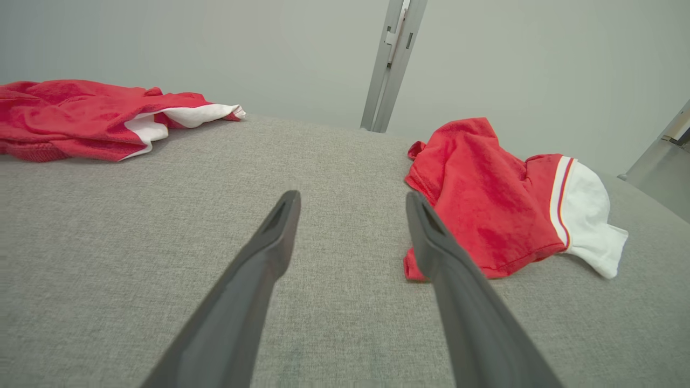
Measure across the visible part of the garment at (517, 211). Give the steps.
Physical size ≈ 25.0 cm
Opposite edges: (412, 164), (620, 258)
Size in pixels = sqrt((620 - 412)^2 + (258 - 164)^2) = 228 px
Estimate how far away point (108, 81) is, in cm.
63.8
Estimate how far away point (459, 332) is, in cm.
6.1
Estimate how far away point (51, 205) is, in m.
0.199
